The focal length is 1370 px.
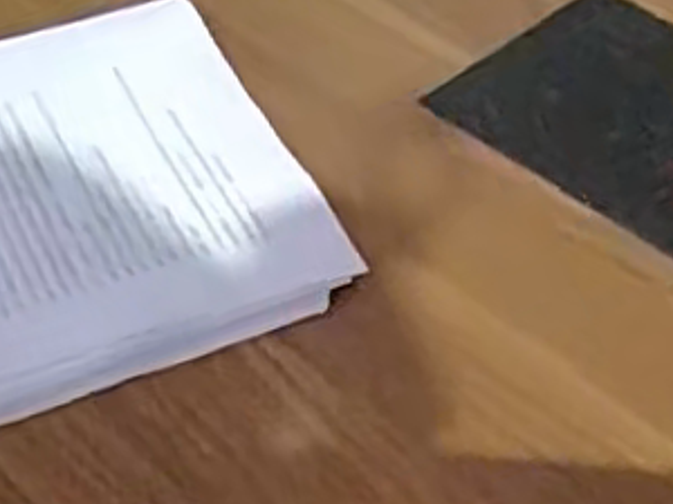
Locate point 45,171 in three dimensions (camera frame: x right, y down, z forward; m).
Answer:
(-0.126, -0.035, 0.589)

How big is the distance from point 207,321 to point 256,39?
0.200 metres

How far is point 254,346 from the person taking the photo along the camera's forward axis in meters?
0.549

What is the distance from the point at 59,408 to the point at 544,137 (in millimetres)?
274

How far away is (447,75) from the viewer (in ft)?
2.276

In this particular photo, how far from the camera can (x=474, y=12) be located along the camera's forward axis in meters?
0.728

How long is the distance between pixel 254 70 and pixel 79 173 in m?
0.120

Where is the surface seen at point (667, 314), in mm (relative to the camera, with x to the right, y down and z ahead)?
(132, 26, 578)

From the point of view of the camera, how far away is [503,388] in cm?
56.1

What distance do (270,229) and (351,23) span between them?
0.597 ft

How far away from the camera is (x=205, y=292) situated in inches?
21.64

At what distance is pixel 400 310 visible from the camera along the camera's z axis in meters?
0.567

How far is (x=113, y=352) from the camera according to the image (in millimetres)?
526

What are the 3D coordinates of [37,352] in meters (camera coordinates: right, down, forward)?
(-0.115, 0.039, 0.517)

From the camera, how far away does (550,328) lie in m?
0.573

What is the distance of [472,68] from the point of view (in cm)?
68.3

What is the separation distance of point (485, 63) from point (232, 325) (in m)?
0.212

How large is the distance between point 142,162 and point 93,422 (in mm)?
132
